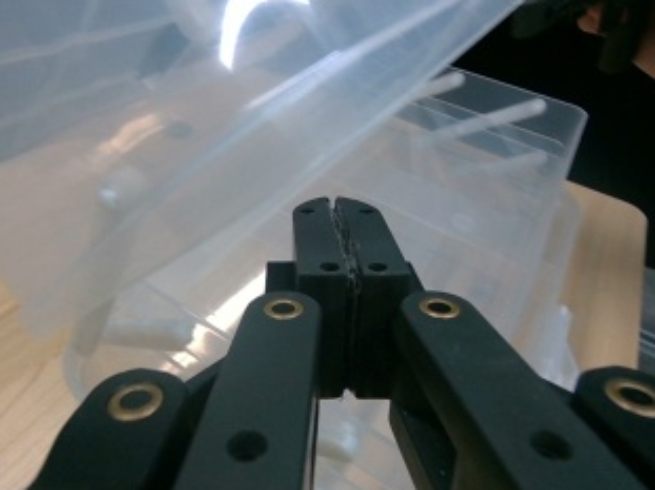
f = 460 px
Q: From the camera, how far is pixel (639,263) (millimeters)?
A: It's roughly 468 mm from the lens.
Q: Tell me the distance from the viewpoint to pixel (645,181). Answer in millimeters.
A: 1065 mm.
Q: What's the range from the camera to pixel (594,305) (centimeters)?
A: Close to 41.5 cm.
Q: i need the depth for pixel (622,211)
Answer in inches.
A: Depth: 21.2 in.
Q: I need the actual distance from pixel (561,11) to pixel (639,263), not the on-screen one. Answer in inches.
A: About 11.2 in.
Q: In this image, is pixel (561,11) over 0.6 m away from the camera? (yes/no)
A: no
